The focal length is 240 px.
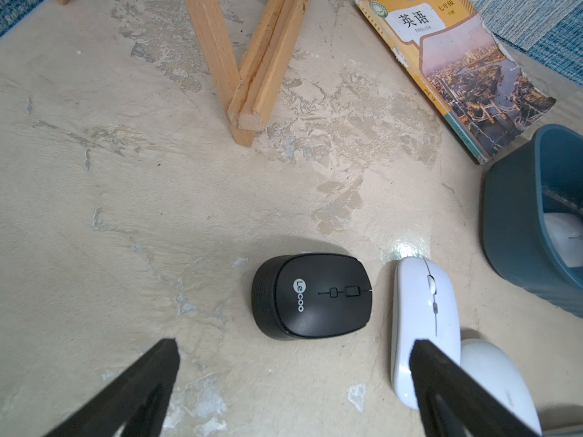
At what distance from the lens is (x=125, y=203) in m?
0.189

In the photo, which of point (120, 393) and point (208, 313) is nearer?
point (120, 393)

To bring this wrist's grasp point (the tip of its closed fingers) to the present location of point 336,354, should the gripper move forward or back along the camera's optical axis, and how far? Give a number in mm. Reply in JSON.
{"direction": "forward", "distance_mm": 96}

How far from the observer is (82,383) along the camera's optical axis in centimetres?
15.5

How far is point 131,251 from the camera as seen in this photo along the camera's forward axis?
18.1 cm

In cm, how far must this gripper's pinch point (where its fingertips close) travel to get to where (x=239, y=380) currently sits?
10.3

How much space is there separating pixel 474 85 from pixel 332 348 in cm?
35.6

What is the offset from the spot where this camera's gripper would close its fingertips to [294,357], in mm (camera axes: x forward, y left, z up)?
(89, 0, -49)

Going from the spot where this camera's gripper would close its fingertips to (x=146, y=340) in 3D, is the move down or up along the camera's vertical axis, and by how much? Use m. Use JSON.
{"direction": "down", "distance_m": 0.028}

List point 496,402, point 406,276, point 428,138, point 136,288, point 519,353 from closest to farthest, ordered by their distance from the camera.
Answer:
point 496,402, point 136,288, point 406,276, point 519,353, point 428,138

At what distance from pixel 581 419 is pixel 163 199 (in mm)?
412

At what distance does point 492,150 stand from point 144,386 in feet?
1.207

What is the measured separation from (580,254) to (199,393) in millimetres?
421

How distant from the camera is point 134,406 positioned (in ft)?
0.227

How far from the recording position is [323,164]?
0.788 feet

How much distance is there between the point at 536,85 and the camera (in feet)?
1.204

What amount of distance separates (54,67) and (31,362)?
0.700 feet

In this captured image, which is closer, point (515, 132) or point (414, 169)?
point (414, 169)

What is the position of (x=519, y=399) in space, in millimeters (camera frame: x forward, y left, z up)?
(183, -171, -127)

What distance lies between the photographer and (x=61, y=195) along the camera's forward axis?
0.595 feet

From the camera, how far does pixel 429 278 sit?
0.207m

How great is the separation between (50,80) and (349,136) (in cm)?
26.8

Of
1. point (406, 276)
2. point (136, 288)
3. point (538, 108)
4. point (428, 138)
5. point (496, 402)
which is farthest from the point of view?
point (538, 108)

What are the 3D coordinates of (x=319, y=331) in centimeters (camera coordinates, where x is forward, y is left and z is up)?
(17.0, -1.9, -7.3)

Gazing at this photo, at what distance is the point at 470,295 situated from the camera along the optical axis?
23.5 centimetres

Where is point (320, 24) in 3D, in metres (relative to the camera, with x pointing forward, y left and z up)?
(0.301, -0.037, 0.229)
